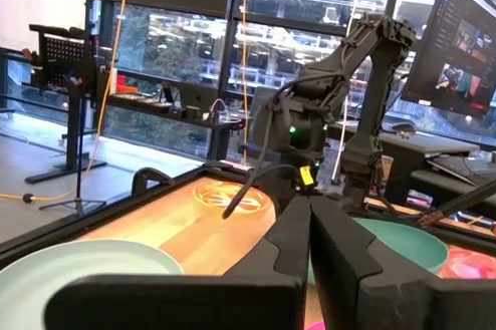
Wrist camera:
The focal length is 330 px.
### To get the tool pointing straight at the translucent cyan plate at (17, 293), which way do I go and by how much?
left: 27.0 cm, down: 18.7 cm

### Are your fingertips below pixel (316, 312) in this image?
no

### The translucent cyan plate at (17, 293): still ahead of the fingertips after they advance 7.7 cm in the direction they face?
yes

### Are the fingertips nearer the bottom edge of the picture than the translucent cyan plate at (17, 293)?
no

